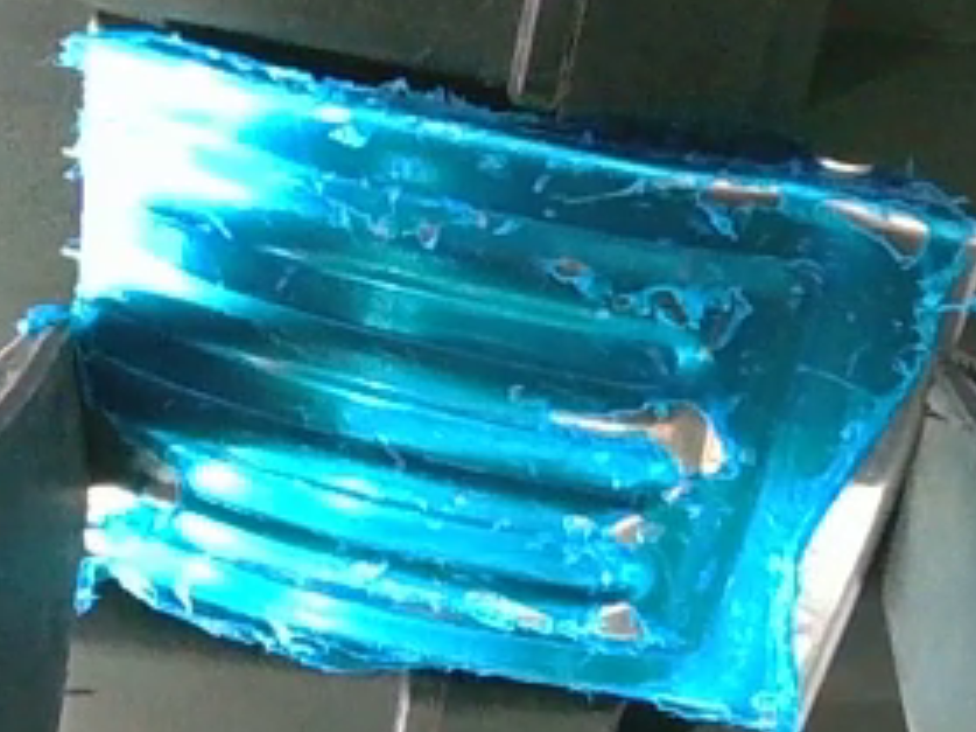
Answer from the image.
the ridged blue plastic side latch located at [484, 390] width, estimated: 7.7 cm
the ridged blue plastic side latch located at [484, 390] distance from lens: 12.5 cm
